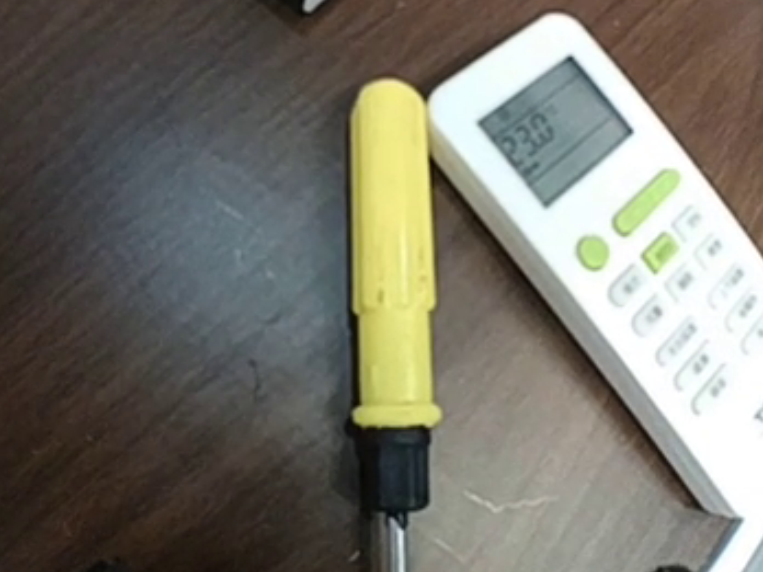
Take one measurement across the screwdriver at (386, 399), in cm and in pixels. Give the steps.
True span: about 1.6 cm
Edges: (358, 399), (433, 399)
Span in the image = 433 - 358 = 75 px
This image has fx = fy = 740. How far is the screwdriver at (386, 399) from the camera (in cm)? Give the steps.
Depth = focal length * true span / span in the image = 740 * 1.6 / 75 = 15.8 cm
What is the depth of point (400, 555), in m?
0.149
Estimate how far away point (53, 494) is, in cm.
14.6
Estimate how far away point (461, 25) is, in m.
0.201
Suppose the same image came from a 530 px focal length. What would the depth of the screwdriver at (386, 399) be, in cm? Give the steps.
Depth = focal length * true span / span in the image = 530 * 1.6 / 75 = 11.3 cm
